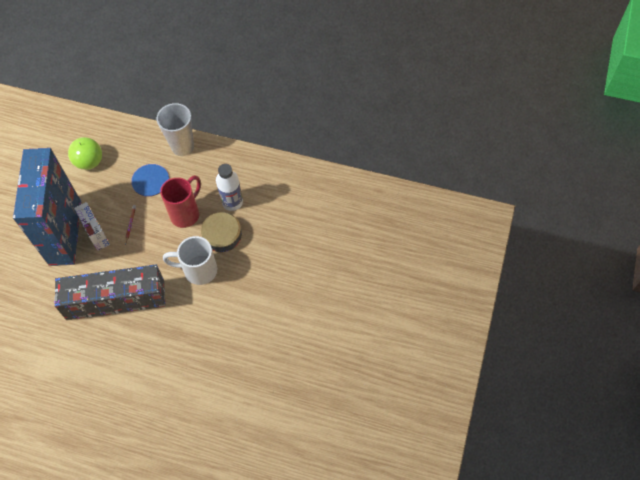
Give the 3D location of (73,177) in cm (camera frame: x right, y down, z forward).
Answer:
(-56.4, -14.3, 178.7)

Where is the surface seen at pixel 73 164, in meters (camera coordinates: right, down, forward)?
(-0.556, -0.170, 1.764)

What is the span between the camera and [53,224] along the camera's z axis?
5.116 ft

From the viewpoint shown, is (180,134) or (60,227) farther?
(180,134)

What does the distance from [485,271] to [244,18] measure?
61.88 inches

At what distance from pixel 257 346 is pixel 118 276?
31.5 cm

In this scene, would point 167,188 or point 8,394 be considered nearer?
point 8,394

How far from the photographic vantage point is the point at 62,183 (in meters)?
1.630

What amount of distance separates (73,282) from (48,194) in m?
0.184

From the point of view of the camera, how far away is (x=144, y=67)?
106.98 inches

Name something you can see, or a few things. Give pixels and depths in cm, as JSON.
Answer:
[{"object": "mug", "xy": [178, 192], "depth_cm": 170.6}, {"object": "bottle", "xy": [229, 188], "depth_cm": 165.6}]

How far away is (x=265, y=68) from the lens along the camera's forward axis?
2704 mm

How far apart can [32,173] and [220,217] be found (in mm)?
391

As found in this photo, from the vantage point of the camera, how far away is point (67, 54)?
2752 millimetres

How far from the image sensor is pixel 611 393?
215.0cm

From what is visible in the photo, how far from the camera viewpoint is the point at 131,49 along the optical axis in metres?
2.756

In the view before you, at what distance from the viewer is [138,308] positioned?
1622mm

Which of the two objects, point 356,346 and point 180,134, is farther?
point 180,134
